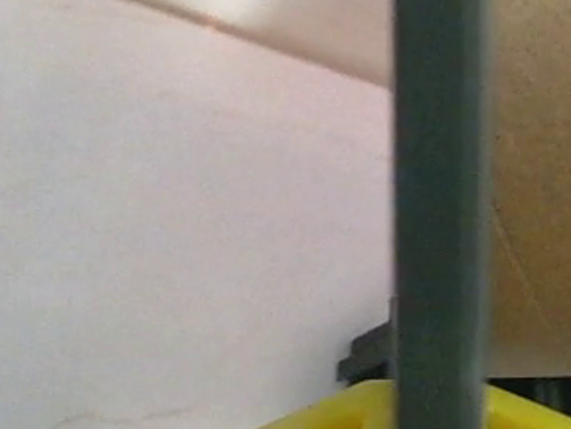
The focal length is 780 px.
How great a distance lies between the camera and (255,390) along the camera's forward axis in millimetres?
520

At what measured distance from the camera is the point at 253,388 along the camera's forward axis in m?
0.519

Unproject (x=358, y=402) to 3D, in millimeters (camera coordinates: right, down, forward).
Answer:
(8, 21, 88)

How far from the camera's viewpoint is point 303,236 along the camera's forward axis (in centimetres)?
57.2

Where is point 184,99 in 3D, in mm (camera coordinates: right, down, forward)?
(-71, -83, 574)

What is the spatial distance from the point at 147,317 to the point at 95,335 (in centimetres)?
3.2

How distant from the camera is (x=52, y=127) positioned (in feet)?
1.738

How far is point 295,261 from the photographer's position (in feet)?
1.848

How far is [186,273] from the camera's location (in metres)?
0.530

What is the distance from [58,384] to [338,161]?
0.253 m

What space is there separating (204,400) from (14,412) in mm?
106

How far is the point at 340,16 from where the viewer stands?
59.2cm

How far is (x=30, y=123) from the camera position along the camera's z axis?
0.525 meters

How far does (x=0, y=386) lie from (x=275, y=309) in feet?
0.557

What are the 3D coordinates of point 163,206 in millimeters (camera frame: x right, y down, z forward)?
(-79, -6, 540)

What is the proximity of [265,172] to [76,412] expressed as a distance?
0.665 ft

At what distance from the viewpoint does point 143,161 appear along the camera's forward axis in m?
0.545

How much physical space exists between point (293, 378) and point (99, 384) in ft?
0.400
